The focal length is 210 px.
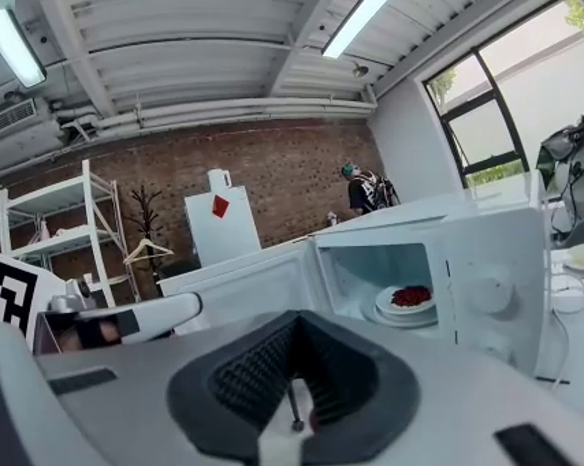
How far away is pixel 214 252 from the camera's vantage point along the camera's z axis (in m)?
1.54

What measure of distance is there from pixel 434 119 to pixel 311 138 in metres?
1.70

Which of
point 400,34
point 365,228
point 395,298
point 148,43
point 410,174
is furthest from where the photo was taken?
point 410,174

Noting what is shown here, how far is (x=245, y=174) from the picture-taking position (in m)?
2.27

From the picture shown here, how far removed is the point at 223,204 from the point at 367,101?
8.859 ft

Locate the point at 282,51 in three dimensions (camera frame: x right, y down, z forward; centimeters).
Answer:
(-10.1, -178.2, 157.0)

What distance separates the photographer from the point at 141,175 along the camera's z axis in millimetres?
1831

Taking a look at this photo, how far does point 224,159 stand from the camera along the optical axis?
218.7 cm

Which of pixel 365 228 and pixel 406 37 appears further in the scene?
pixel 406 37

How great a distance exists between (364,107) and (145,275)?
3.43m

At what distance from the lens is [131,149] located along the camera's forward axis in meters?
1.79

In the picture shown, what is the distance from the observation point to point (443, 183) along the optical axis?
232.9 cm

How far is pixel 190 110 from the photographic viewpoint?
1.70 metres

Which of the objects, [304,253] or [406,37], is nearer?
[304,253]

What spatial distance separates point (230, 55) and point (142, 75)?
0.88m

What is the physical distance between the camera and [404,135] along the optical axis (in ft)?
8.40

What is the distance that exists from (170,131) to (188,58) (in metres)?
0.85

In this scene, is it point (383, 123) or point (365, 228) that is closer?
point (365, 228)

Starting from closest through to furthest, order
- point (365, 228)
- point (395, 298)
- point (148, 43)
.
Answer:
point (365, 228)
point (395, 298)
point (148, 43)

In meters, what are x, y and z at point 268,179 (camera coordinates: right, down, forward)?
(-0.279, -0.632, 2.371)

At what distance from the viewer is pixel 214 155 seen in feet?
7.03

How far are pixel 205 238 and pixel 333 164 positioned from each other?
1981 millimetres

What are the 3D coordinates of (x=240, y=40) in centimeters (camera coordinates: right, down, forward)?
(-47.8, -170.6, 134.5)
